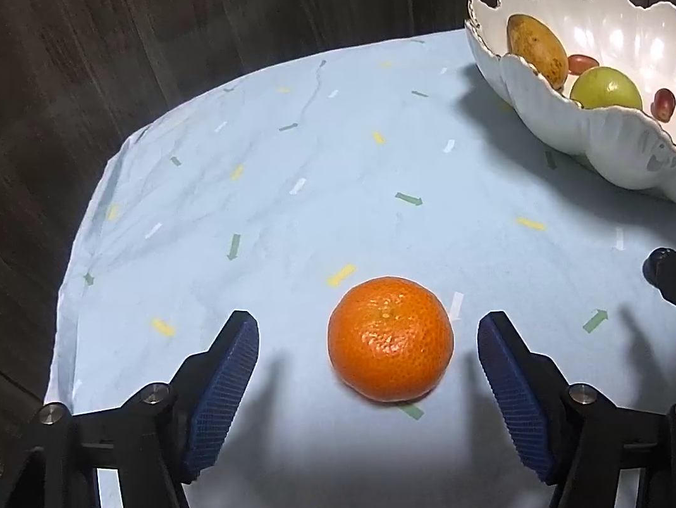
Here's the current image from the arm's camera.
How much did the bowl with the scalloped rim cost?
Can't tell from the photo.
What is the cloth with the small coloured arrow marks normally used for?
Covering a table or other surface.
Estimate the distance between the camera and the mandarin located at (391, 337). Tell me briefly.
The mandarin located at (391, 337) sits about 4.7 inches away.
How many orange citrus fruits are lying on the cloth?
There is one orange citrus fruit on the cloth.
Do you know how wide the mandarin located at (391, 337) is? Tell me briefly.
roughly 1.7 inches
